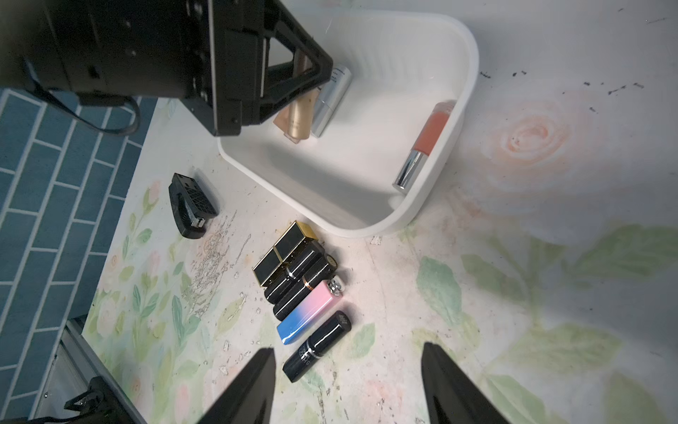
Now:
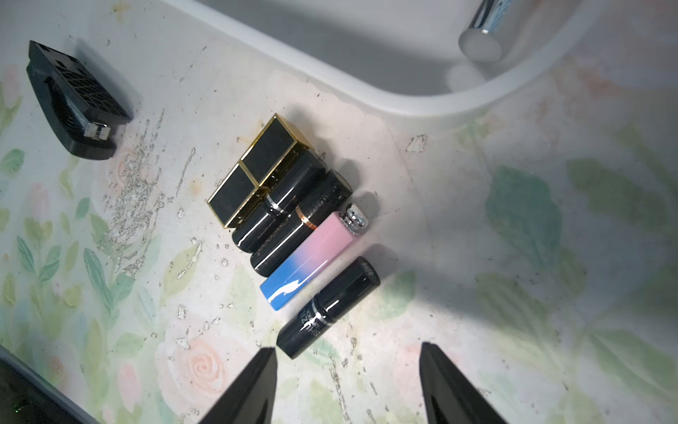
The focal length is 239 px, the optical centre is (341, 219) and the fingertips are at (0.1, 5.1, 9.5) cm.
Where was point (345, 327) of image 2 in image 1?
[329, 363]
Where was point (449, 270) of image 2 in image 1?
[395, 324]
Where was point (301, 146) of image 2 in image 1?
[309, 238]
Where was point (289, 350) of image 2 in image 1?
[290, 375]
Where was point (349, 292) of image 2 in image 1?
[330, 334]
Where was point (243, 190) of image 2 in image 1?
[274, 263]
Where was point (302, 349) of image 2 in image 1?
[299, 375]
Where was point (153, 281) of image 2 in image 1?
[212, 321]
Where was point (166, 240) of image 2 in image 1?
[225, 293]
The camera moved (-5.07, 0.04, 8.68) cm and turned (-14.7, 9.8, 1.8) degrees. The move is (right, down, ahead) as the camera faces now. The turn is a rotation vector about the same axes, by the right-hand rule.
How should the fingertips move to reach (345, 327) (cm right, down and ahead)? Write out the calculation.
Match in image 1: (329, 363)
Lens distortion: small
Without the rotation = (329, 363) rotated by (14.7, -9.8, -1.8) degrees = (294, 292)
Shift in x = 294 - 345 = -51 px
Pixels from centre = 294 - 341 = -47 px
Depth = (focal length * move right - pixels from centre * move ahead) / shift = (239 * (-5.07) - (-47) * 8.68) / (-51) = (-1211.73 - (-407.96)) / (-51) = -803.77 / (-51) = 15.8 cm
Right of the camera ~ 0.2 cm
Down from the camera ~ 6.6 cm
Offset = (right, down, depth) - fingertips = (0.2, 6.6, 15.8) - (0.1, 5.1, 9.5) = (0.1, 1.5, 6.3) cm
Between the fingers? no
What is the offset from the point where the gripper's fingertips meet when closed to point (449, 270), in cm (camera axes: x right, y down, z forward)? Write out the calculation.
Match in image 1: (395, 324)
Lens distortion: small
Without the rotation = (395, 324) rotated by (14.7, -9.8, -1.8) degrees = (353, 254)
Shift in x = 353 - 449 = -96 px
Pixels from centre = 353 - 341 = 12 px
Depth = (focal length * move right - pixels from centre * move ahead) / shift = (239 * (-5.07) - 12 * 8.68) / (-96) = (-1211.73 - 104.16) / (-96) = -1315.89 / (-96) = 13.7 cm
Right of the camera ~ 6.1 cm
Down from the camera ~ 2.7 cm
Offset = (right, down, depth) - fingertips = (6.1, 2.7, 13.7) - (0.1, 5.1, 9.5) = (6.0, -2.4, 4.2) cm
Between the fingers? no
